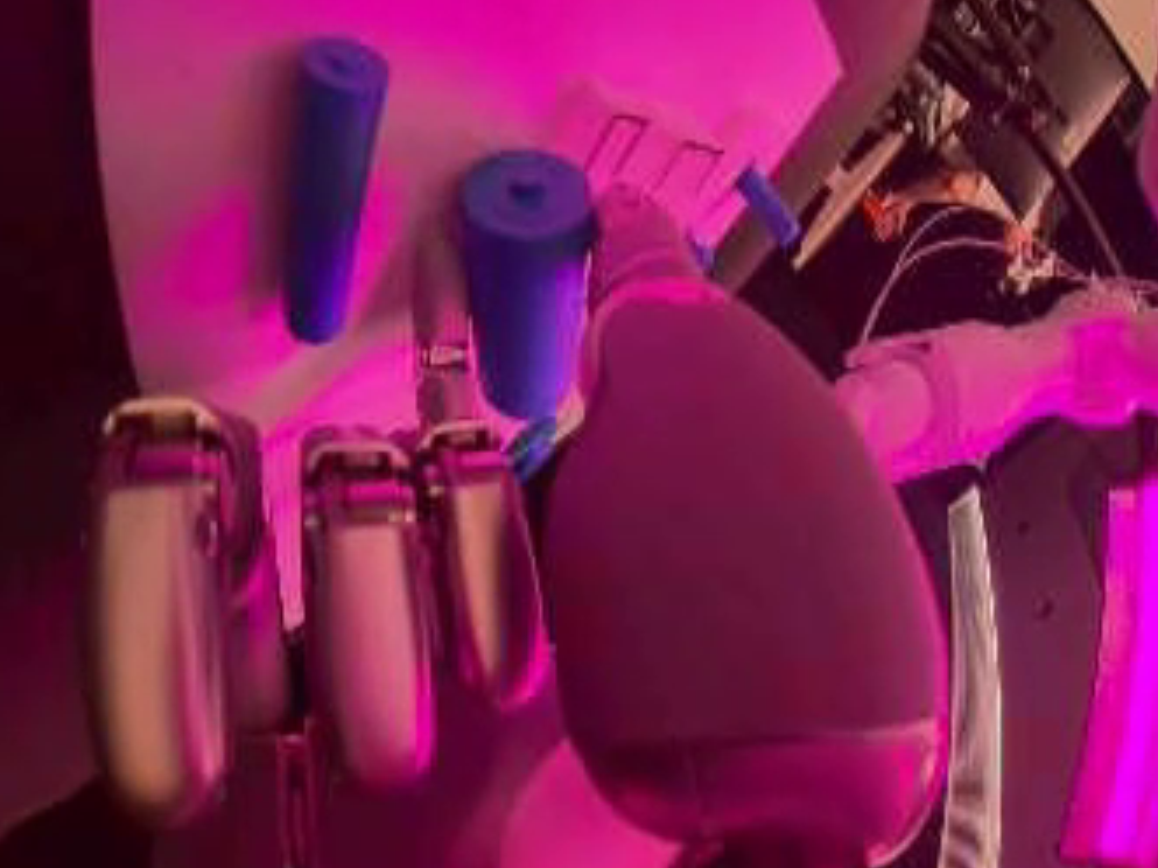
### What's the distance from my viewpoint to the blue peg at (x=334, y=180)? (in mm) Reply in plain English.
Maybe 74 millimeters.

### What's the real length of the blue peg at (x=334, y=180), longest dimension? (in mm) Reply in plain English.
53 millimeters end to end.

